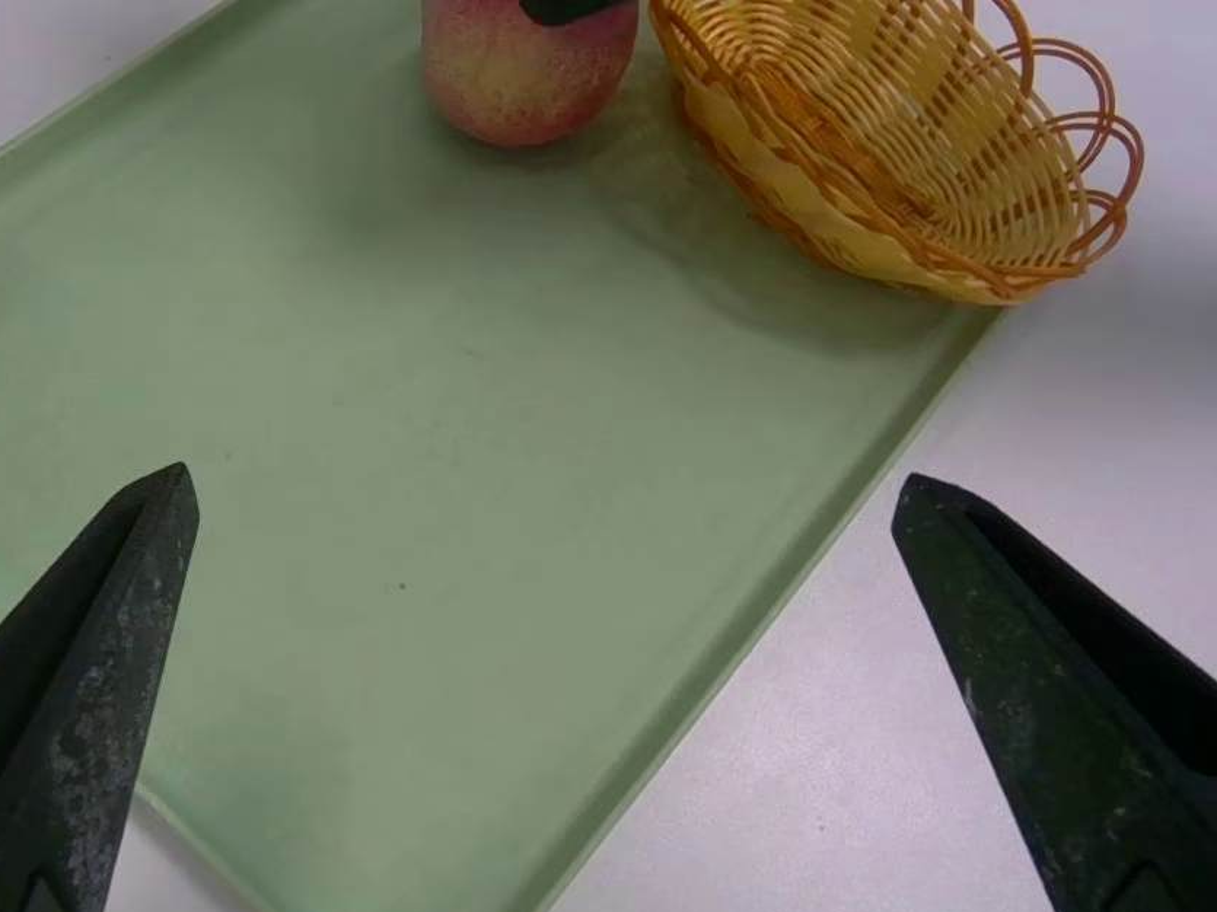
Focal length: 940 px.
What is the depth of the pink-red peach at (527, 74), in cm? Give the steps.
Physical span: about 6.3 cm
Edges: (424, 74), (624, 74)
Apparent span = 624 - 424 = 200 px
Depth = focal length * physical span / apparent span = 940 * 6.3 / 200 = 29.6 cm
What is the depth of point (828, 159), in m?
0.329
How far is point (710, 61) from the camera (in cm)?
28.7
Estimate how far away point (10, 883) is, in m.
0.069
